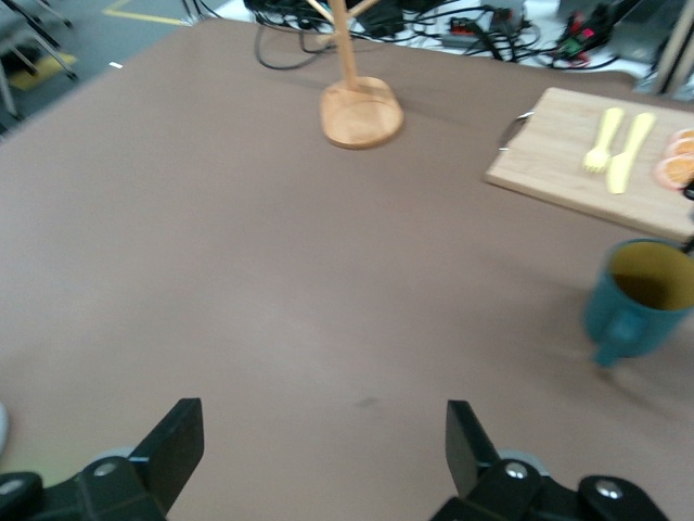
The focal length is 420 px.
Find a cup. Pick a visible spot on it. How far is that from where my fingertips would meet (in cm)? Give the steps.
Where the fingertips would meet: at (324, 424), depth ≈ 16.4 cm
Cup: at (620, 308), depth ≈ 37.4 cm
Forward = object depth - fingertip depth = 37.4 - 16.4 = 21.0 cm
Right of the fingertips ≈ 25.3 cm
Down from the fingertips ≈ -2.3 cm
Total distance = √(forward² + right² + down²) = √(21.0² + 25.3² + (-2.3)²) = 33.0 cm
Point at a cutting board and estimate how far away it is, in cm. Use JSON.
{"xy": [540, 165], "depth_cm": 58.9}
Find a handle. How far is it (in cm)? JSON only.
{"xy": [613, 116], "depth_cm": 61.5}
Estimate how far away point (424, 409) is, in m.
0.428
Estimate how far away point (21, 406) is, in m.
0.508
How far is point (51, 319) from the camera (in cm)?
58.5
